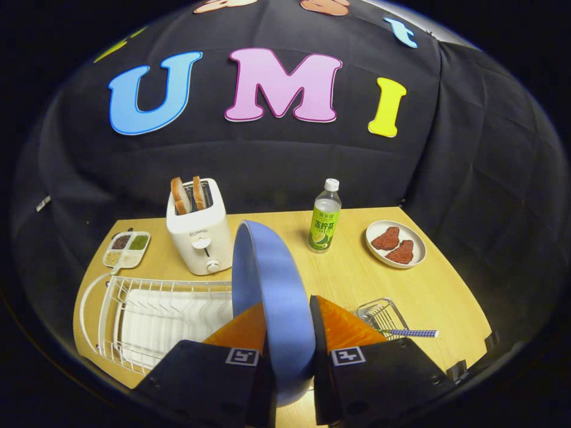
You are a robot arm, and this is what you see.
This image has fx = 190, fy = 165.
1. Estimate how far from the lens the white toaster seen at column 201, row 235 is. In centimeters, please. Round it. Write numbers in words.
thirty-three centimetres
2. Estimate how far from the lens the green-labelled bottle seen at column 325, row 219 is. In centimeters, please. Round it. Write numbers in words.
forty-one centimetres
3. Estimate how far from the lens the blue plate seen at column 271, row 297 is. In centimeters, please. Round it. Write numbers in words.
nine centimetres
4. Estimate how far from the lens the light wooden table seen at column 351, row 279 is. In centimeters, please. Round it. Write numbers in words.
forty-one centimetres
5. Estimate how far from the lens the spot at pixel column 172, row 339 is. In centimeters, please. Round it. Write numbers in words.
twenty-four centimetres
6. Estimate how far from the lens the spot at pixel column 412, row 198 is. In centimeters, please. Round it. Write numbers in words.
ninety centimetres
